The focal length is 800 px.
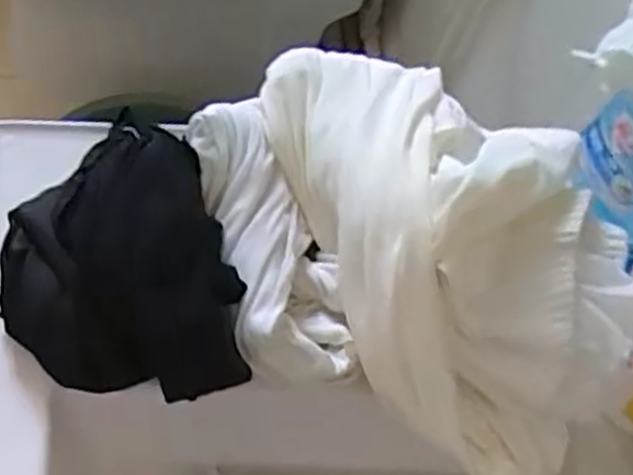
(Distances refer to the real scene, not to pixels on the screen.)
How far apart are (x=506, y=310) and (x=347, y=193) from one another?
0.352 ft

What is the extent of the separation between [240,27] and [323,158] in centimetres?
91.3

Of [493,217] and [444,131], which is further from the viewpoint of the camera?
[444,131]

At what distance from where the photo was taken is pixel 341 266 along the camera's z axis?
18.80 inches

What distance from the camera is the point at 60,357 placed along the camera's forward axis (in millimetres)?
455

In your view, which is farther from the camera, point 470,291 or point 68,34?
point 68,34

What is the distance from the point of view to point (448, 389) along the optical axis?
466 mm

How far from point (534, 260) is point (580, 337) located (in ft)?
0.159

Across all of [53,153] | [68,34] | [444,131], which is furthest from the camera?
[68,34]

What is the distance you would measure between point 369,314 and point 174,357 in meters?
0.114

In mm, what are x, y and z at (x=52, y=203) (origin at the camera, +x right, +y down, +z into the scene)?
(-165, -22, 483)

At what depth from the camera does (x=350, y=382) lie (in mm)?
484

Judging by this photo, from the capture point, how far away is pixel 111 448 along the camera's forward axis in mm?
538

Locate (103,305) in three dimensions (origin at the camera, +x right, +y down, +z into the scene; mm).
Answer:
(-123, 39, 451)

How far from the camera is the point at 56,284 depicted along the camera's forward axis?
451 mm

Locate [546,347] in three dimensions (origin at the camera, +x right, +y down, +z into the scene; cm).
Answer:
(11.4, 5.7, 44.5)

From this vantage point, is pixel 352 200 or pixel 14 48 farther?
pixel 14 48

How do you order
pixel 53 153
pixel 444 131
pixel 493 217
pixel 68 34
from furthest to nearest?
pixel 68 34
pixel 53 153
pixel 444 131
pixel 493 217

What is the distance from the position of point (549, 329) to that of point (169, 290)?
0.201 m

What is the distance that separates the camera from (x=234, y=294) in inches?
18.53

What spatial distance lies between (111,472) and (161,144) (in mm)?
228

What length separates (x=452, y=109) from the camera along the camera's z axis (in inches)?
20.50

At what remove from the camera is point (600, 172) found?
0.578m
